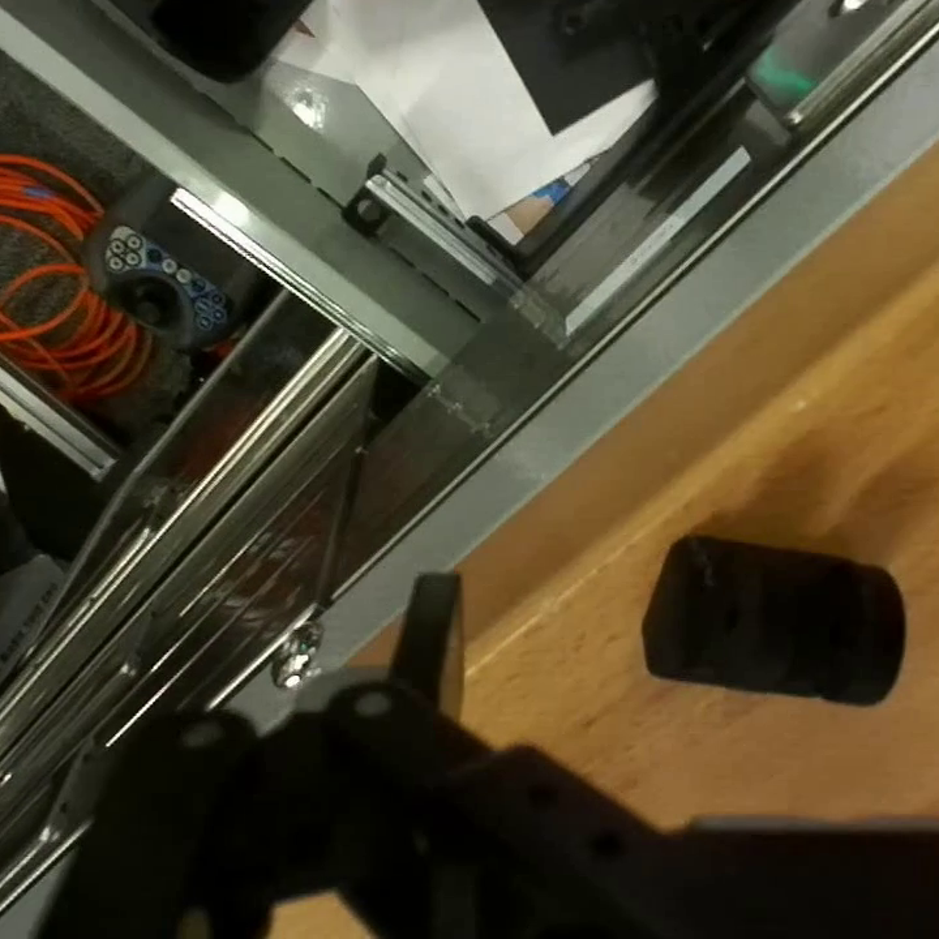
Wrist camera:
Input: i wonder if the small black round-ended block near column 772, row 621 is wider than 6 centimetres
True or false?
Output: false
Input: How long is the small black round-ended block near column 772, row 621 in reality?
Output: That's around 5 centimetres.
